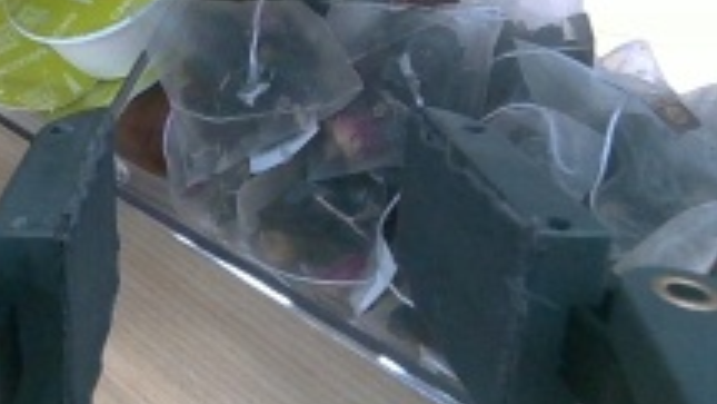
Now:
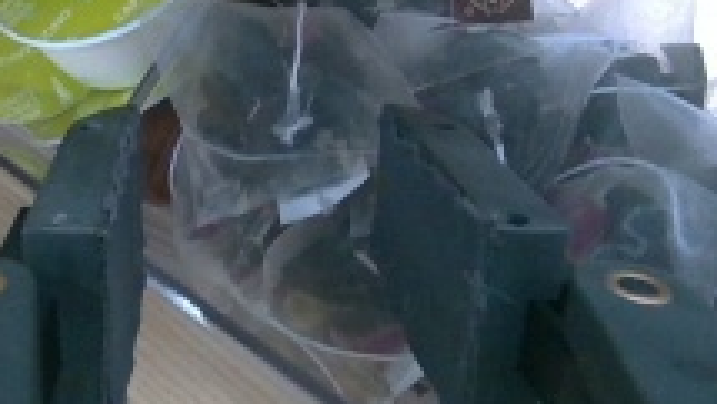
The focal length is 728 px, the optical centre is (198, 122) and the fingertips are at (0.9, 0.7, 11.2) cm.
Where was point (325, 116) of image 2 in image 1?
[284, 85]
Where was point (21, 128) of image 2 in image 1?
[38, 116]
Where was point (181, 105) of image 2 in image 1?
[169, 84]
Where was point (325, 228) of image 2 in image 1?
[285, 175]
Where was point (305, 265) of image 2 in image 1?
[274, 210]
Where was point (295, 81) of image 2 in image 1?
[253, 57]
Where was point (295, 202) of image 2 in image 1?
[262, 156]
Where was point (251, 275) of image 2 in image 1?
[231, 220]
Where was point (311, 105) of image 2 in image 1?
[273, 77]
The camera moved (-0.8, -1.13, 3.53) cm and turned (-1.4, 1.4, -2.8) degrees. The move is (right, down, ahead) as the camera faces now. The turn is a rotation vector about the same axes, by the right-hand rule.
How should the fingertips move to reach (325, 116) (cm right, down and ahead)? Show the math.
Same point in image 1: (284, 85)
Lens distortion: small
Corrected for the turn = (284, 85) rotated by (1.4, -1.4, 2.8) degrees = (268, 71)
Disparity in x = 268 - 325 = -57 px
Pixels from centre = 268 - 198 = 70 px
Depth = (focal length * move right - pixels from centre * move ahead) / disparity = (728 * (-0.8) - 70 * 3.53) / (-57) = (-582.4 - 247.1) / (-57) = -829.5 / (-57) = 14.6 cm
Right of the camera = (x - centre x) * depth / focal length = (325 - 198) * 14.6 / 728 = 2.5 cm
Down from the camera = (y - centre y) * depth / focal length = (116 - 122) * 14.6 / 728 = -0.1 cm
Offset = (right, down, depth) - fingertips = (2.5, -0.1, 14.6) - (0.9, 0.7, 11.2) = (1.6, -0.8, 3.4) cm
Between the fingers? no
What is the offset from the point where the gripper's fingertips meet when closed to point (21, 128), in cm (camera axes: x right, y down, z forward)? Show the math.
Same point in image 1: (38, 116)
Lens distortion: small
Corrected for the turn = (38, 116) rotated by (1.4, -1.4, 2.8) degrees = (20, 90)
Disparity in y = 90 - 128 = -38 px
Pixels from centre = 90 - 122 = -32 px
Depth = (focal length * move down - pixels from centre * move ahead) / disparity = (728 * (-1.13) - (-32) * 3.53) / (-38) = (-822.64 - (-112.96)) / (-38) = -709.68 / (-38) = 18.7 cm
Right of the camera = (x - centre x) * depth / focal length = (21 - 198) * 18.7 / 728 = -4.5 cm
Down from the camera = (y - centre y) * depth / focal length = (128 - 122) * 18.7 / 728 = 0.2 cm
Offset = (right, down, depth) - fingertips = (-4.5, 0.2, 18.7) - (0.9, 0.7, 11.2) = (-5.4, -0.5, 7.5) cm
Between the fingers? no
